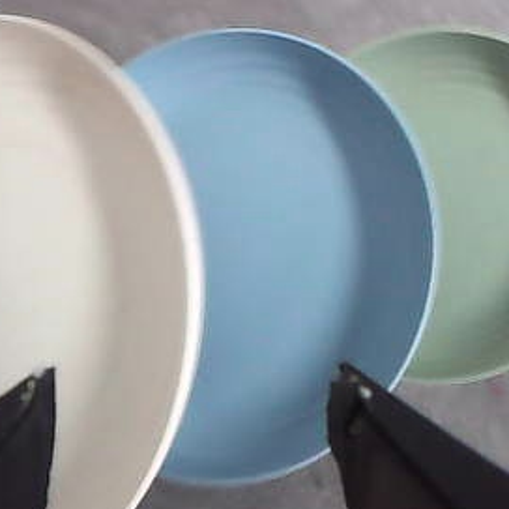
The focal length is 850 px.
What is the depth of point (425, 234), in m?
0.337
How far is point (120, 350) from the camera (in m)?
0.281
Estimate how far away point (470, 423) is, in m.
0.552
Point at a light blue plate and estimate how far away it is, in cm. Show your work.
Pixel: (313, 199)
Edges: (269, 33), (309, 461)
Span in the image = √((309 − 269)² + (461 − 33)²) = 430 px
Real span ≈ 18.7 cm
Distance = focal length × real span / span in the image = 850 × 18.7 / 430 = 37.0 cm
